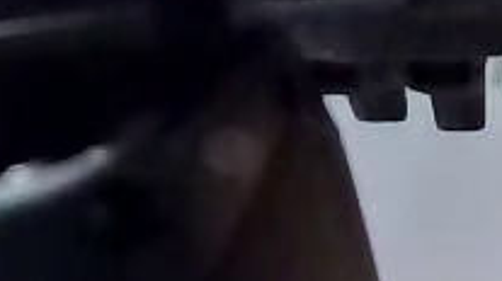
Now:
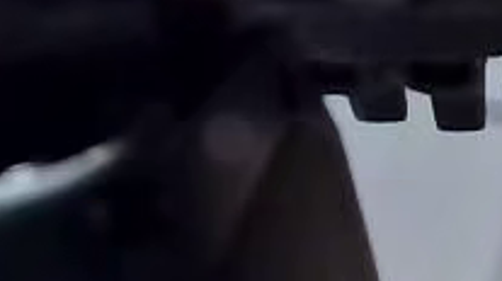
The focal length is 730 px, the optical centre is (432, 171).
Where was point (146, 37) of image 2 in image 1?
on the gripper
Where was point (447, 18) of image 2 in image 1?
on the gripper
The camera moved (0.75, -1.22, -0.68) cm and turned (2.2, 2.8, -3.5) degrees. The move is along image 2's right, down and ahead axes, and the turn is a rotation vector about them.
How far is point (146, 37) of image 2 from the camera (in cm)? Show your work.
Same point in image 1: it moves with the camera, so can't triangulate
Estimated depth ≈ 6.1 cm
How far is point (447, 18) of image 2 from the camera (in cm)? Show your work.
Same point in image 1: it moves with the camera, so can't triangulate
Estimated depth ≈ 6.2 cm
